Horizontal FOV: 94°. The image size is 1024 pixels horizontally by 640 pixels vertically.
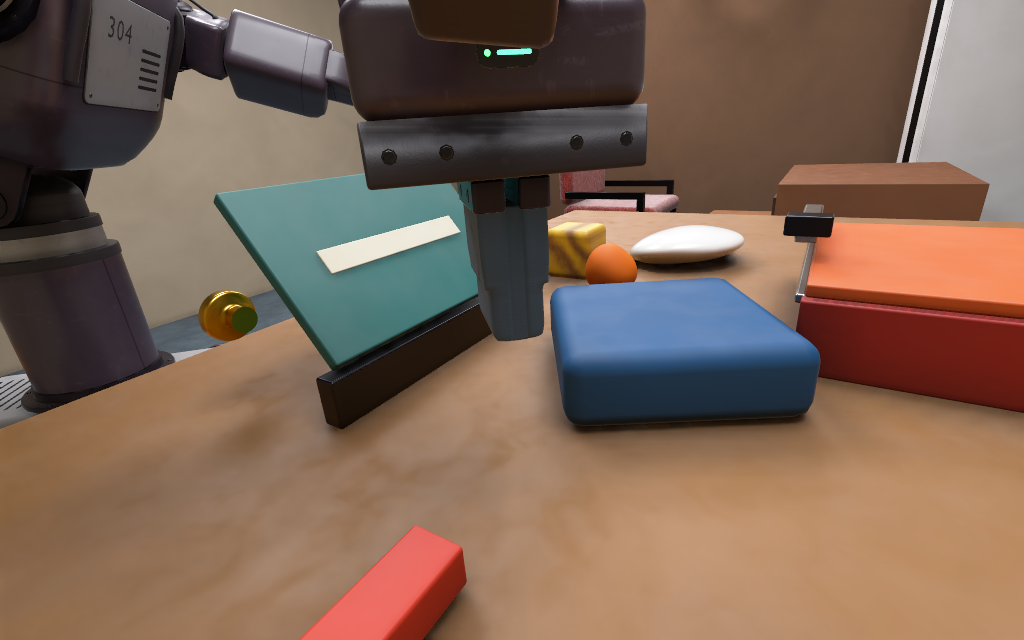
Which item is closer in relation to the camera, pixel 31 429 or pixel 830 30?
pixel 31 429

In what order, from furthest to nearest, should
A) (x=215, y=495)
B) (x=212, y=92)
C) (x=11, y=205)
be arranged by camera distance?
(x=212, y=92), (x=11, y=205), (x=215, y=495)

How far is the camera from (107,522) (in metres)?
0.25

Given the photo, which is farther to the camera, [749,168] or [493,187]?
[749,168]

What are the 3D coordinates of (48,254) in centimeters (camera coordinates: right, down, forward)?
(-63.4, -9.0, 65.5)

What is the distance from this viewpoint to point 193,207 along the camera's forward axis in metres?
2.90

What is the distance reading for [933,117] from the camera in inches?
82.91

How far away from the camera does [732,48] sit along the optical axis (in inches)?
129.69

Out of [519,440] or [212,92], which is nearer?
[519,440]

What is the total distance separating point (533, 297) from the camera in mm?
182

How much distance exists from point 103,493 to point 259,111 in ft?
11.60

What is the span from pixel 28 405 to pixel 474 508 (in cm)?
83.1

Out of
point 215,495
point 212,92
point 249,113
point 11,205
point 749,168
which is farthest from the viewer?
point 749,168

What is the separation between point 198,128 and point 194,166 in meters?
0.23

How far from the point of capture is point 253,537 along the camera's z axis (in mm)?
230

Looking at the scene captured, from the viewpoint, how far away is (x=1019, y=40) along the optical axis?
1.90 metres

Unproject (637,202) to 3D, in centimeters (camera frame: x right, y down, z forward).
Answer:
(72.7, -68.1, 277.5)

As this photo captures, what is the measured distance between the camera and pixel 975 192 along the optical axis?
1428 mm

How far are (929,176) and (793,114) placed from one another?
1916 mm

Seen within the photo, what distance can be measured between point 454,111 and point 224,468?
9.93 inches

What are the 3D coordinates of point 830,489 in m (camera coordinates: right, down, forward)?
(0.156, 0.083, 0.234)

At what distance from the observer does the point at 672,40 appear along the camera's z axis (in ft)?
11.38

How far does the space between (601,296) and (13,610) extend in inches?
13.96
